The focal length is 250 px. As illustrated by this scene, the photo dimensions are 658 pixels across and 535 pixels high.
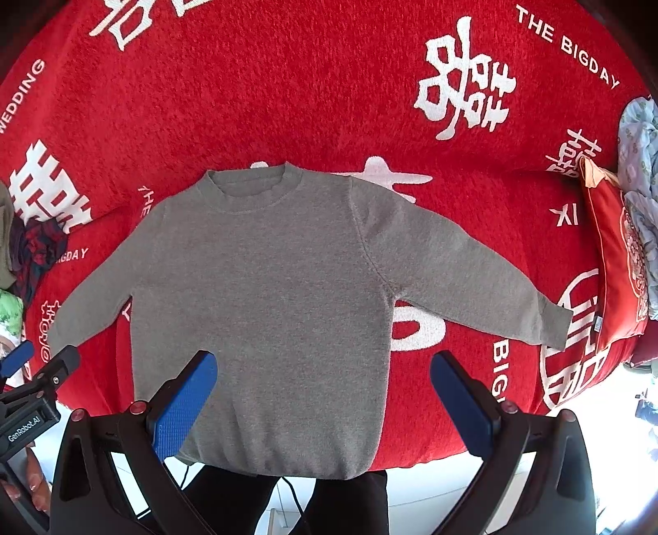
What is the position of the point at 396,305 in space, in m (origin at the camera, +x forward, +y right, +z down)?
(0.331, 0.096, 0.035)

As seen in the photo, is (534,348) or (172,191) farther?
(172,191)

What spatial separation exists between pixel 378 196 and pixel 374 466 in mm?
417

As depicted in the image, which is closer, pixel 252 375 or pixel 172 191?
pixel 252 375

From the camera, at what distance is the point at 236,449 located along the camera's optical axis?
29.3 cm

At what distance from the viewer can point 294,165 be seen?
1.335 ft

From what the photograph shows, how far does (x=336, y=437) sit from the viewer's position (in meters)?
0.29

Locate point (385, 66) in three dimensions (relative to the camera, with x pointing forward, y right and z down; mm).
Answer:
(222, 74, -262)

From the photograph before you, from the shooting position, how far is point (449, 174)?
1.272ft

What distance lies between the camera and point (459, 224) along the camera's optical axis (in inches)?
14.26

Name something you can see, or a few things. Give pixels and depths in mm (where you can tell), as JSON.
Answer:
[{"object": "red blanket", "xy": [329, 82], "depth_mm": 253}, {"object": "red cushion", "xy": [617, 264]}]

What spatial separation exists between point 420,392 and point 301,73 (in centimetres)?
44.5

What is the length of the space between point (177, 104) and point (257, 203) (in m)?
0.21

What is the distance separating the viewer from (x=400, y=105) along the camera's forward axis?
0.931 feet

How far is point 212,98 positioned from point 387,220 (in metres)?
0.31

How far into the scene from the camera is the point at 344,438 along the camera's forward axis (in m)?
0.29

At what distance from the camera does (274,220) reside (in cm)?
37.4
